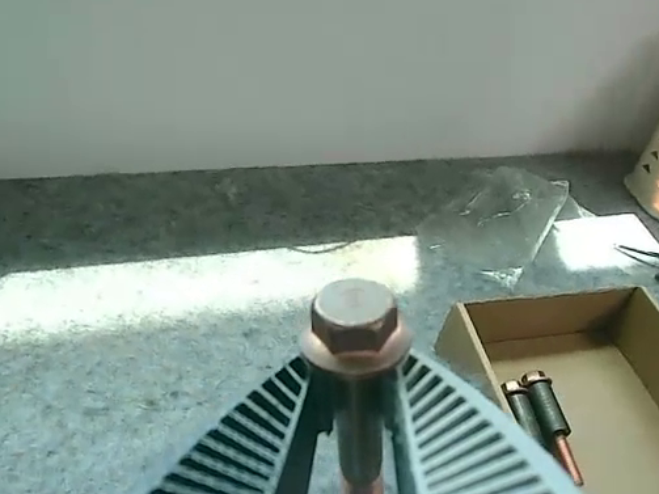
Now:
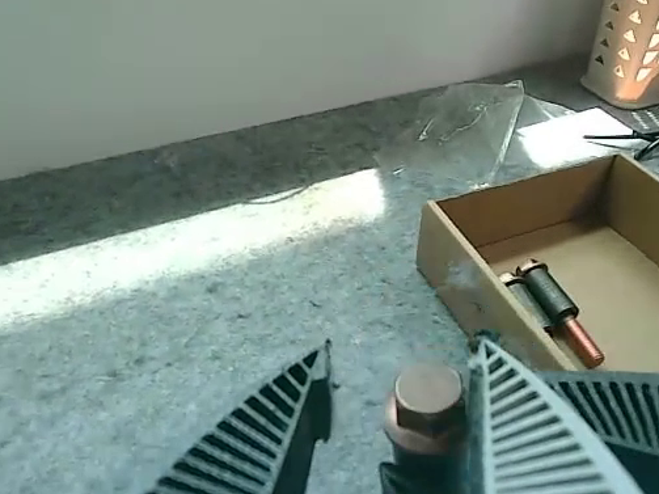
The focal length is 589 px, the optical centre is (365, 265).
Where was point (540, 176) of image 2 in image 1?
[563, 295]
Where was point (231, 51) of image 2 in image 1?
[307, 99]
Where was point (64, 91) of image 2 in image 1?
[149, 110]
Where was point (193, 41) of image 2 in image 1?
[275, 86]
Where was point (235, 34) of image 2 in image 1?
[314, 86]
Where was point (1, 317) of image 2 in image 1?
[58, 323]
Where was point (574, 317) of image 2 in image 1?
[565, 437]
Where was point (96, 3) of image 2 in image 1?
[196, 41]
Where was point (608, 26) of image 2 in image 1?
out of view
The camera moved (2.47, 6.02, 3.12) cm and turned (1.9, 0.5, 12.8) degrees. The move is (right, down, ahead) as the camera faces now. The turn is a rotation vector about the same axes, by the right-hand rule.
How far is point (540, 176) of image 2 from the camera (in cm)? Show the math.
Match in image 1: (563, 295)
Lens distortion: small
Without the rotation = (563, 295) rotated by (-1.9, -0.5, -12.8) degrees = (561, 270)
Parallax in y = 270 - 176 = 94 px
Pixels from centre = 270 - 265 = 5 px
Depth = (focal length * move down - pixels from centre * move ahead) / parallax = (589 * 6.02 - 5 * 3.12) / 94 = (3545.78 - 15.6) / 94 = 3530.18 / 94 = 37.6 cm
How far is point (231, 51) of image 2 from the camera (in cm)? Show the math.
Match in image 1: (307, 99)
Lens distortion: small
Without the rotation = (307, 99) rotated by (-1.9, -0.5, -12.8) degrees = (269, 137)
Parallax in y = 137 - 51 = 86 px
Pixels from centre = 137 - 265 = -128 px
Depth = (focal length * move down - pixels from centre * move ahead) / parallax = (589 * 6.02 - (-128) * 3.12) / 86 = (3545.78 - (-399.36)) / 86 = 3945.14 / 86 = 45.9 cm
